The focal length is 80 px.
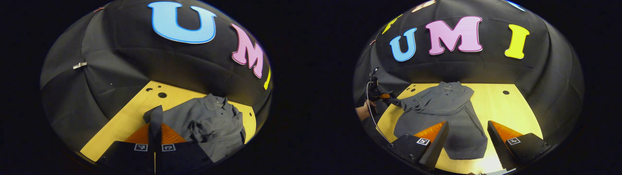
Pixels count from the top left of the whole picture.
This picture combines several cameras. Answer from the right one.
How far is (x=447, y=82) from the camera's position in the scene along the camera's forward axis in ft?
2.383

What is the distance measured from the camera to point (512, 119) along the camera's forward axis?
352 mm

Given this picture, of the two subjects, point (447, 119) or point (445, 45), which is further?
point (445, 45)

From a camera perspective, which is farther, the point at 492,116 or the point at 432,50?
the point at 432,50

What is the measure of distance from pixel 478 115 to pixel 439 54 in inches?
20.46

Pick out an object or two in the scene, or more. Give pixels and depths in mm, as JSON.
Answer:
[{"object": "garment", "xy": [447, 114], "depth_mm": 402}]

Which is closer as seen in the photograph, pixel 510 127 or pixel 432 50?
pixel 510 127

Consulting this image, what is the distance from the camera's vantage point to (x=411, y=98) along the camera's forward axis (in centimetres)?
52.5

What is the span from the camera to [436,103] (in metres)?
0.487

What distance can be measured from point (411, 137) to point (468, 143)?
0.289 meters

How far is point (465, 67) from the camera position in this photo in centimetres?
57.9

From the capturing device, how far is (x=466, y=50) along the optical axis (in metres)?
0.466

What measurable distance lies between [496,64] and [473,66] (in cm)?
17.3

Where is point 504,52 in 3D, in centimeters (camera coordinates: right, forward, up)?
(26.8, 45.6, 27.9)

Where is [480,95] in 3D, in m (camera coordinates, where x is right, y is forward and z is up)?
(0.103, 0.574, -0.064)

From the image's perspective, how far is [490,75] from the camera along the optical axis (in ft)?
2.061

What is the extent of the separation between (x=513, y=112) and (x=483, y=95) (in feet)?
0.849

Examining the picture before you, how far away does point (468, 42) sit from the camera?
1.371 feet
